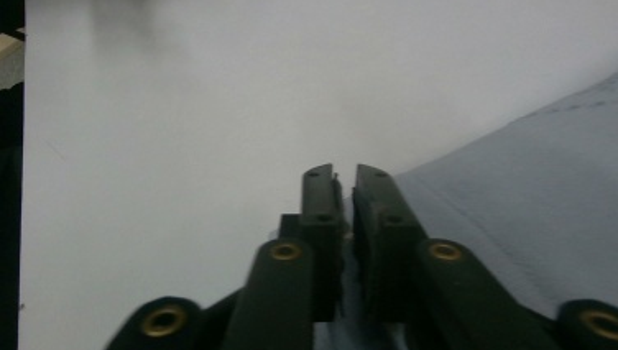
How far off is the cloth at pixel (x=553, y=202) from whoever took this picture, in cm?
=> approximately 12.7 cm
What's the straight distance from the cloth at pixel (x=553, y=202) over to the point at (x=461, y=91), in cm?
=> approximately 7.6 cm
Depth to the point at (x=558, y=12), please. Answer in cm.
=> approximately 20.4 cm
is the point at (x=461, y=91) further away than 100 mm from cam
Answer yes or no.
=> yes
